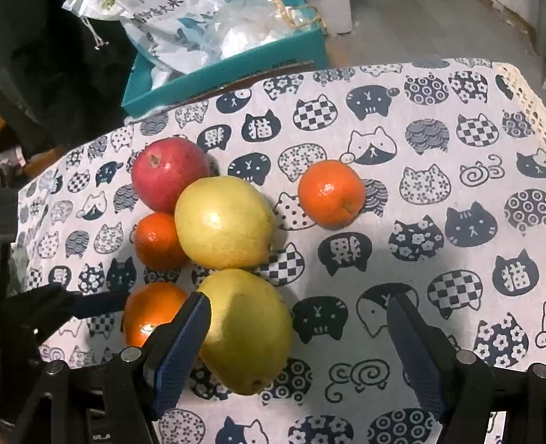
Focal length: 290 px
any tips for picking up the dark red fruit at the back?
Grip gently around its sides
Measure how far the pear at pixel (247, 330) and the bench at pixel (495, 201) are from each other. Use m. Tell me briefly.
About 0.195 meters.
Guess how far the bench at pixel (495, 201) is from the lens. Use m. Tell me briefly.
Close to 0.167 meters.
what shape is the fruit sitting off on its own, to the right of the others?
Round, like a ball
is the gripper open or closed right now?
The gripper is open.
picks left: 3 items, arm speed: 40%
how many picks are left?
There are 3 items left to pick.
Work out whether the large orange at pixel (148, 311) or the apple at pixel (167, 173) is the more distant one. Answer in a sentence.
My answer is the apple.
